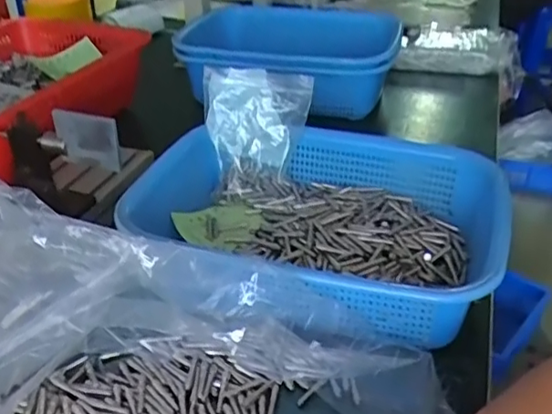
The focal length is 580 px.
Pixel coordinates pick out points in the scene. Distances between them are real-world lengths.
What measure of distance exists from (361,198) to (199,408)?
0.257m

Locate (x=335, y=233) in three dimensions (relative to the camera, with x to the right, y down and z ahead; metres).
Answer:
(0.050, 0.023, 0.491)

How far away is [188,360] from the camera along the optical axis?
0.406 meters

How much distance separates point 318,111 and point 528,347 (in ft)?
3.204

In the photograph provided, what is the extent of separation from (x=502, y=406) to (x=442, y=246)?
20.9 centimetres

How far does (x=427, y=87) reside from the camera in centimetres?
93.8

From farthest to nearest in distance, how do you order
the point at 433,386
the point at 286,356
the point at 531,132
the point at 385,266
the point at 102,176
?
the point at 531,132 > the point at 102,176 > the point at 385,266 > the point at 286,356 > the point at 433,386

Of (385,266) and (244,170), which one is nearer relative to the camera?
(385,266)

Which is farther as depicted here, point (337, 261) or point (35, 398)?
point (337, 261)

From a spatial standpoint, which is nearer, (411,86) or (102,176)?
(102,176)

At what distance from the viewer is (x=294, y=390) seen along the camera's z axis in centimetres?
38.5

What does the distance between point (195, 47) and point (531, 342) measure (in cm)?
112.0

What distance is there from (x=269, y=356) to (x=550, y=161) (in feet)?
6.566

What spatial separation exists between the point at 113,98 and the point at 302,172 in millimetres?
279

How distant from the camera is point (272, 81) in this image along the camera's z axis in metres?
0.547

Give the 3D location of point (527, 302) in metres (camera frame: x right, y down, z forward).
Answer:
(0.641, 0.243, 1.475)

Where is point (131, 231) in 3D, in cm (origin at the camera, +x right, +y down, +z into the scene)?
(-10.6, 1.8, 42.5)

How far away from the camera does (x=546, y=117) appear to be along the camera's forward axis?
218.3cm

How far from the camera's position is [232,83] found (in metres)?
0.541

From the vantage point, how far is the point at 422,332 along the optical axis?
15.56 inches

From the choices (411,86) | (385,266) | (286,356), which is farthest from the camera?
(411,86)

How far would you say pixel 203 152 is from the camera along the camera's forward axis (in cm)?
55.7

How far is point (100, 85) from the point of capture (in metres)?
0.700
